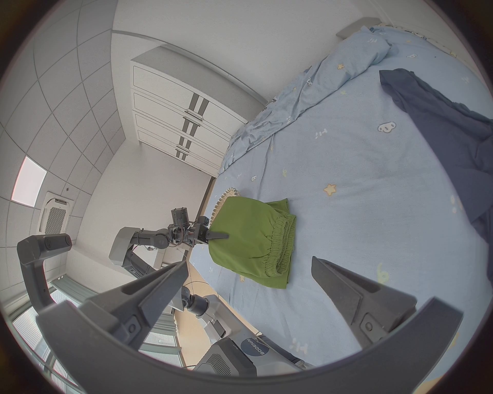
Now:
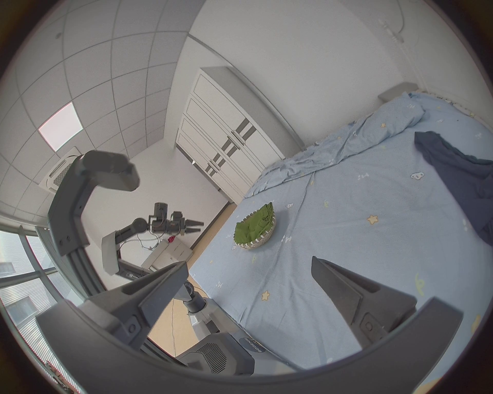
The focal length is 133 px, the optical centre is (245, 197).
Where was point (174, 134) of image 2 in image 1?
[134, 131]
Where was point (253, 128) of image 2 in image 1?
[205, 100]
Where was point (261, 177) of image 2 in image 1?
[228, 149]
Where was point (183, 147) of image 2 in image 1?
[147, 141]
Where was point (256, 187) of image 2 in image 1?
[225, 161]
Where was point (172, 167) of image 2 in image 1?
[146, 164]
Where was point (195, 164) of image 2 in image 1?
[165, 153]
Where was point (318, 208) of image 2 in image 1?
[277, 179]
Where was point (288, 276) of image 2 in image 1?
hidden
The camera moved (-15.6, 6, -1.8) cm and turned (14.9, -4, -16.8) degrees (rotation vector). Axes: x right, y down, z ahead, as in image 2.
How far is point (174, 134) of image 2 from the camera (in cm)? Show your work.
Same point in image 1: (134, 131)
Lens distortion: too large to triangulate
Estimated depth ≈ 304.8 cm
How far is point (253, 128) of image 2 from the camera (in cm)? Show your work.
Same point in image 1: (205, 100)
Lens distortion: too large to triangulate
Estimated depth ≈ 142.7 cm
